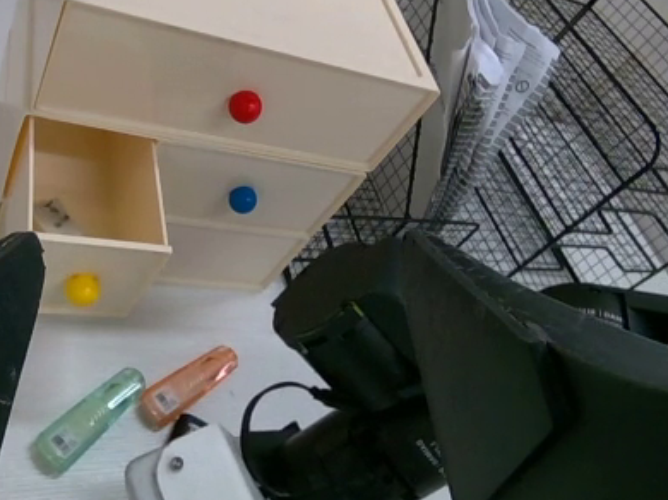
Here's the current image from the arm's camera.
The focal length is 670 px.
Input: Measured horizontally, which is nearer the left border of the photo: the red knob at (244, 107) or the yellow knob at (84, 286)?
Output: The yellow knob
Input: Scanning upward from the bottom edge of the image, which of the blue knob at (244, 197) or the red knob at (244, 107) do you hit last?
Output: The red knob
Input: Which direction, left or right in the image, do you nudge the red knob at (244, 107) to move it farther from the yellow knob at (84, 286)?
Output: Right
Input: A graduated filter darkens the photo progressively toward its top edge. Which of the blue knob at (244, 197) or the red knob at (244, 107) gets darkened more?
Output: The red knob
